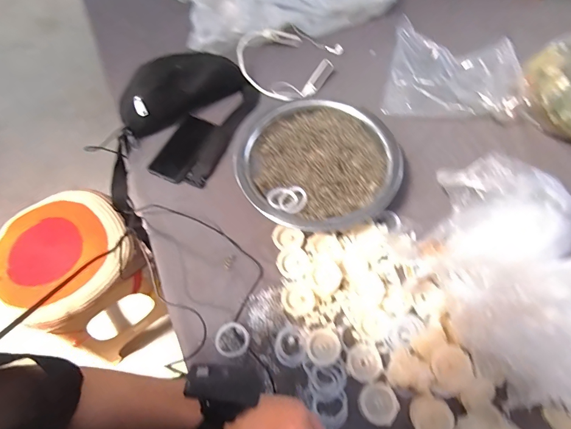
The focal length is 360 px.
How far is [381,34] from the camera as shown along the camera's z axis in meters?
0.94

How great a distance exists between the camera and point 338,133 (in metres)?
0.72

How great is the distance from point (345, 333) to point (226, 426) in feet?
0.98

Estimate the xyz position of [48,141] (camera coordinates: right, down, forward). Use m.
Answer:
(-1.097, -0.339, 1.665)

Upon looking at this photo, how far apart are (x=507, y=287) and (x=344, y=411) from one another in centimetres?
30.3

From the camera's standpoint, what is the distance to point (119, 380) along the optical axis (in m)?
0.34

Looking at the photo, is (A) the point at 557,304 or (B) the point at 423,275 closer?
(A) the point at 557,304

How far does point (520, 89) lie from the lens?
2.459 feet

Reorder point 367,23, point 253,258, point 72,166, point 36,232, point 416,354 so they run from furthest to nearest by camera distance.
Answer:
point 72,166 → point 367,23 → point 36,232 → point 253,258 → point 416,354

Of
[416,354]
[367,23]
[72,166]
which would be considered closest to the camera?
[416,354]

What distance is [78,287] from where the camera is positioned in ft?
2.62

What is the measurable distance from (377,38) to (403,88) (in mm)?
192

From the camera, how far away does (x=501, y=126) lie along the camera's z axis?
82.8cm

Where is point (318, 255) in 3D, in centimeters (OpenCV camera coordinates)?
(6.1, 7.6, 66.1)

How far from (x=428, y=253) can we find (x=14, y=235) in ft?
3.03

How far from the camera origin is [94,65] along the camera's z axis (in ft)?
5.83

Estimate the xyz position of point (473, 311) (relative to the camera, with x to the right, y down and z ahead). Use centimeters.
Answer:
(26.7, 13.7, 51.2)

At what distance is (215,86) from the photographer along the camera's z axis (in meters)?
0.80

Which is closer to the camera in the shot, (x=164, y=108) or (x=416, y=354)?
(x=416, y=354)

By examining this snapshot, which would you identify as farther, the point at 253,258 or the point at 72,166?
the point at 72,166

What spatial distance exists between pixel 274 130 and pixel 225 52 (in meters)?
0.31

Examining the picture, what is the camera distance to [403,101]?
84.2 centimetres

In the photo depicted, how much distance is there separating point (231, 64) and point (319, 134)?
264 millimetres
